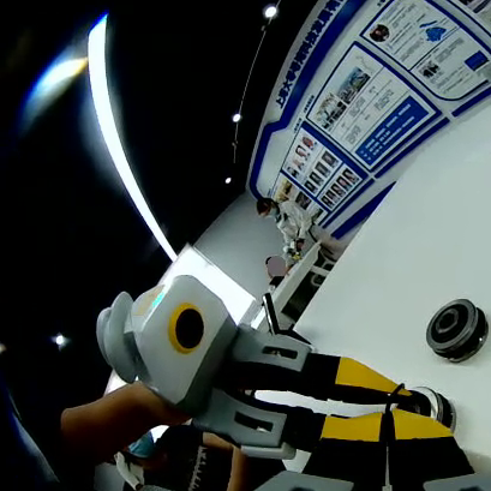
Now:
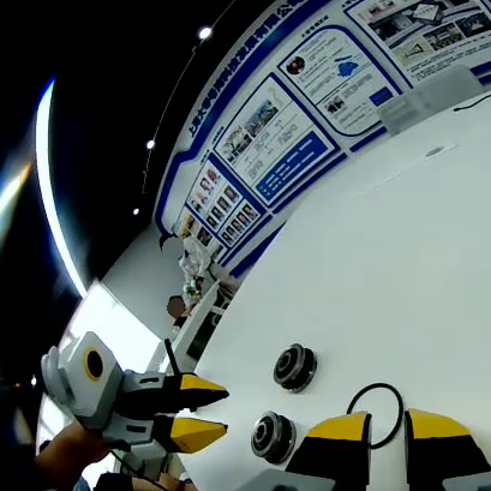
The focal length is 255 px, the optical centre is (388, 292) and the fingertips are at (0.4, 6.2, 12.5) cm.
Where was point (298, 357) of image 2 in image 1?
[469, 317]
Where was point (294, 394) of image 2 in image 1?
[454, 364]
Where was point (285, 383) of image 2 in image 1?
[445, 350]
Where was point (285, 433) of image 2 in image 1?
[446, 416]
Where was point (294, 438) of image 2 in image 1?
[455, 425]
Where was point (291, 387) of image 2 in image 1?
[452, 355]
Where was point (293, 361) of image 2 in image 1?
[462, 323]
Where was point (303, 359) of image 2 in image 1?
[475, 321]
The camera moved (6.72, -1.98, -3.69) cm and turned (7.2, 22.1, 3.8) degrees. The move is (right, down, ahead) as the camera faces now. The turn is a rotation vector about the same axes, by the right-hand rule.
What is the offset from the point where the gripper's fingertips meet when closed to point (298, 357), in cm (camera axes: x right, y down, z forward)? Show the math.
In image 1: (469, 317)
Lens distortion: too large to triangulate
Depth by eye ≈ 20.3 cm
Right of the camera ≈ -7.7 cm
Down from the camera ≈ 5.5 cm
From the fingertips = (right, down, depth) - fingertips = (-7.7, 5.5, 20.3) - (0.4, 6.2, 12.5) = (-8.1, -0.7, 7.8) cm
Is that point where the fingertips would close? no
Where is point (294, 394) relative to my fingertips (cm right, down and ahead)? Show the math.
In image 1: (454, 364)
Lens distortion: too large to triangulate
Depth by eye ≈ 20.4 cm
Right of the camera ≈ -8.3 cm
Down from the camera ≈ 9.1 cm
From the fingertips = (right, down, depth) - fingertips = (-8.3, 9.1, 20.4) - (0.4, 6.2, 12.5) = (-8.7, 2.9, 7.9) cm
Is that point where the fingertips would close? no
